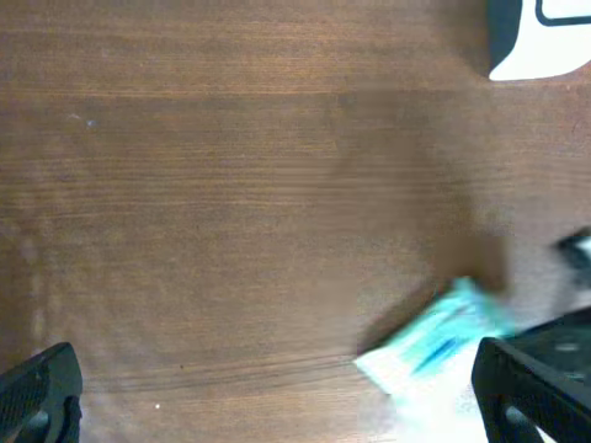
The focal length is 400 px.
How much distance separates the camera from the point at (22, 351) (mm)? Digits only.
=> 346
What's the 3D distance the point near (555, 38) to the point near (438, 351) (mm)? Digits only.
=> 294
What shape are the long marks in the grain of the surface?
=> They are mostly straight, thin lines.
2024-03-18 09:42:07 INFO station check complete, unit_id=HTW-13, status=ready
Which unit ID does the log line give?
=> HTW-13
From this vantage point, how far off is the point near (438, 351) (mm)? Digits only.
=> 393
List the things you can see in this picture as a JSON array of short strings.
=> ["brown wooden surface", "white and black object", "teal and white object", "black gripper fingers"]
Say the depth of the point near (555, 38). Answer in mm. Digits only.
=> 339
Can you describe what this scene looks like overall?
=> The camera looks down on a brown wood-grain surface that is mostly empty. A blurry item lies at the lower right, and part of another object shows at the top right corner. Dark gripper parts reach in from the two bottom corners.
